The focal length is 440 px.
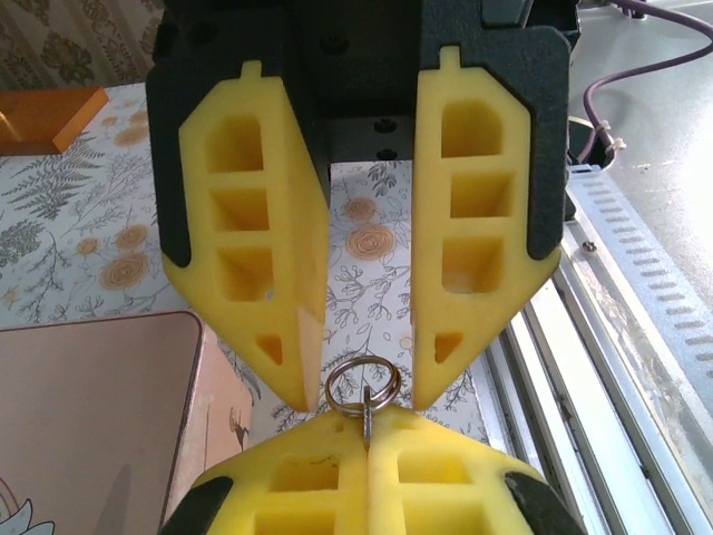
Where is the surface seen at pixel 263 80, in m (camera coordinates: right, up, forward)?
(-0.018, 0.035, 0.081)

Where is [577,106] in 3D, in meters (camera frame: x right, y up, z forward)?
(0.224, 0.167, 0.443)

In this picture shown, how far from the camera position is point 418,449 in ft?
0.235

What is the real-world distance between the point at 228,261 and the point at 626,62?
0.570 metres

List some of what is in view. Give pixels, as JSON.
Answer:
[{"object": "silver split ring", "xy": [363, 359]}]

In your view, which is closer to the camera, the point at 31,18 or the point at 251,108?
the point at 251,108

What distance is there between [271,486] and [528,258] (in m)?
0.057

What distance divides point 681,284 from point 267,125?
0.322m

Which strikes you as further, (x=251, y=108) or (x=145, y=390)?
(x=145, y=390)

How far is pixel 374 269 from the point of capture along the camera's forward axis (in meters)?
0.330

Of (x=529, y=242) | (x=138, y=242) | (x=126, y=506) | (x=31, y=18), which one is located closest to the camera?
(x=529, y=242)

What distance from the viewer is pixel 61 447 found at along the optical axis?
0.568 ft

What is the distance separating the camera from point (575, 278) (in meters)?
0.307

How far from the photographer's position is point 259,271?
0.089 meters

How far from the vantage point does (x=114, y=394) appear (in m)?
0.186

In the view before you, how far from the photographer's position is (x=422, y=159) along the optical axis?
0.077 m

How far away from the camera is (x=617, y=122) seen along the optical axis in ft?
1.378

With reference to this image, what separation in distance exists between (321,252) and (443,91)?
2.06 inches
